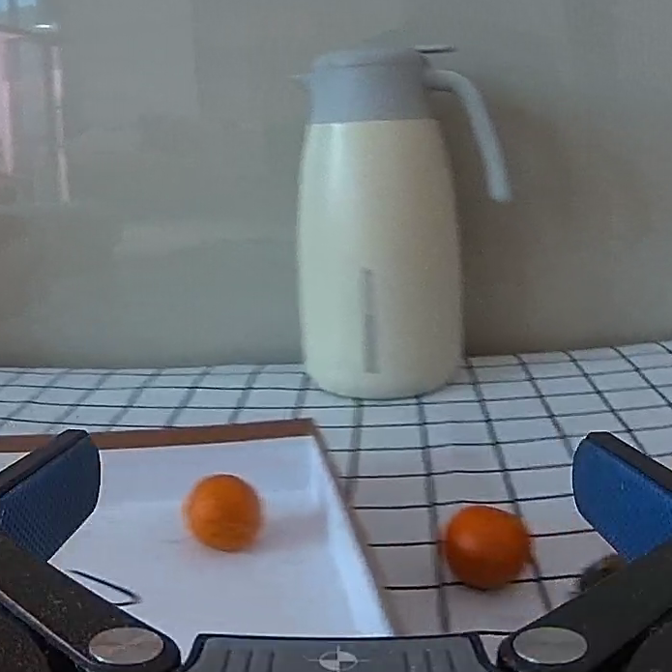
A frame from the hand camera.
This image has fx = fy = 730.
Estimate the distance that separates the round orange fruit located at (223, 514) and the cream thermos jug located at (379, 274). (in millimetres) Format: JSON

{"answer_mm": 254}

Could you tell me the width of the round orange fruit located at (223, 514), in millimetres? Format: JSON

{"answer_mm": 40}

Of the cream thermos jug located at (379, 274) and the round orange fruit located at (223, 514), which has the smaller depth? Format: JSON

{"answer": "round orange fruit"}

